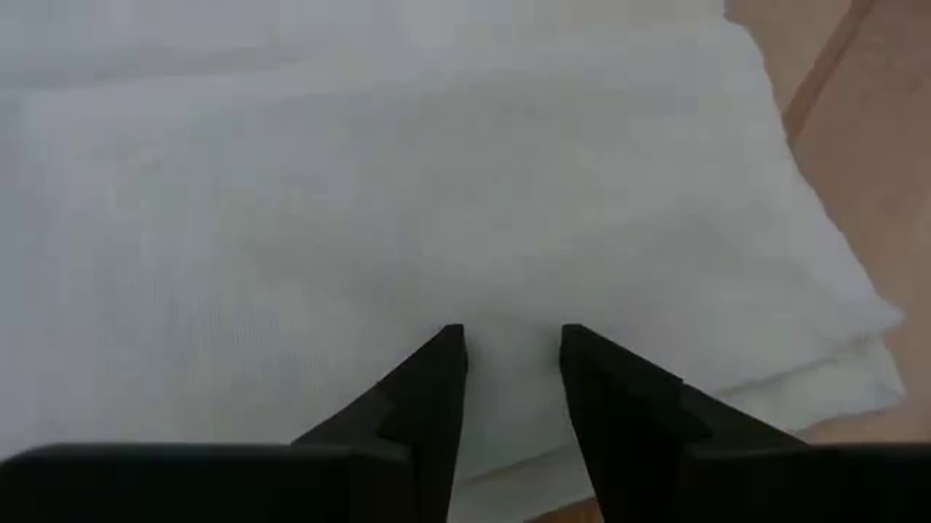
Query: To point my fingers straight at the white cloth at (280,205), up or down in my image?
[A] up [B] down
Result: A
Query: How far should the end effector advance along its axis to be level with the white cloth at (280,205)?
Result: 2 centimetres
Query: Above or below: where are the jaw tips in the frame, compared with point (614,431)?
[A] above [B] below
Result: A
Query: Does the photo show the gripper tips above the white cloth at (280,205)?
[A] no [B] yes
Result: A
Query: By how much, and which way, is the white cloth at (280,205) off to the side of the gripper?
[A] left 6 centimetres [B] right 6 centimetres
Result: A
